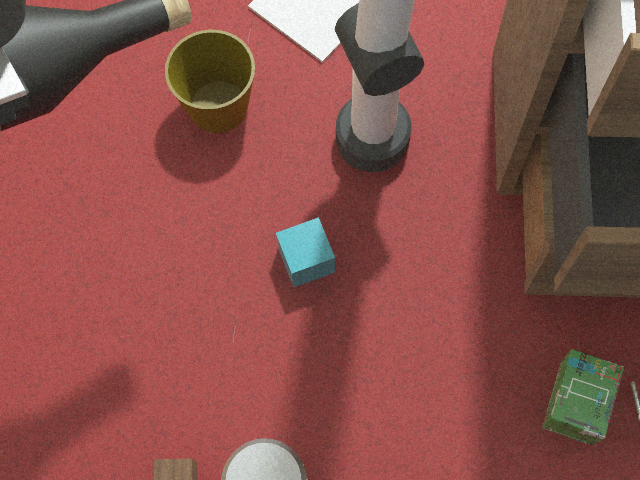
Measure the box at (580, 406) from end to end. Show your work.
Actual size ≈ 7.2 cm
Edge pixels: (572, 437), (595, 357)
Apparent size = √((595 - 572)² + (437 - 357)²) = 83 px
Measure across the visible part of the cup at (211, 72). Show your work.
Actual size ≈ 9.3 cm
Edge pixels: (185, 37), (244, 116)
Apparent size = √((244 - 185)² + (116 - 37)²) = 99 px
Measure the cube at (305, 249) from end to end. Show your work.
Actual size ≈ 5.4 cm
Edge pixels: (296, 225), (316, 278)
Apparent size = √((316 - 296)² + (278 - 225)²) = 57 px
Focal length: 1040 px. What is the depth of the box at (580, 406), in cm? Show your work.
Distance from the camera = focal length × actual size / apparent size = 1040 × 7.2 / 83 = 90.2 cm
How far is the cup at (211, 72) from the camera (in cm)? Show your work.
Distance from the camera = focal length × actual size / apparent size = 1040 × 9.3 / 99 = 97.7 cm
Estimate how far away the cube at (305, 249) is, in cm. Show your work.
Distance from the camera = focal length × actual size / apparent size = 1040 × 5.4 / 57 = 98.5 cm
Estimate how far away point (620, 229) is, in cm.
71.2
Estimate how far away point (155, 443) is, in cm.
93.0
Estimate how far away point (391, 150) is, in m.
0.987
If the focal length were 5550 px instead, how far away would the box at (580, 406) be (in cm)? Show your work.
Distance from the camera = focal length × actual size / apparent size = 5550 × 7.2 / 83 = 481.4 cm
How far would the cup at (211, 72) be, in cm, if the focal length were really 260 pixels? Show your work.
Distance from the camera = focal length × actual size / apparent size = 260 × 9.3 / 99 = 24.4 cm
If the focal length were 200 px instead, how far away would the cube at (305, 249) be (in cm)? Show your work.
Distance from the camera = focal length × actual size / apparent size = 200 × 5.4 / 57 = 18.9 cm
